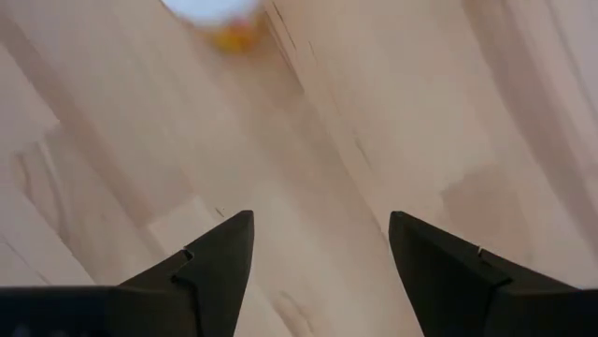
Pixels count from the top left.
Is the gripper lined up with the white cap to within 5 cm?
Answer:
No.
How far forward, along the gripper's axis, is the white cap from the tips of the jaws?
Answer:
Roughly 3.4 cm.
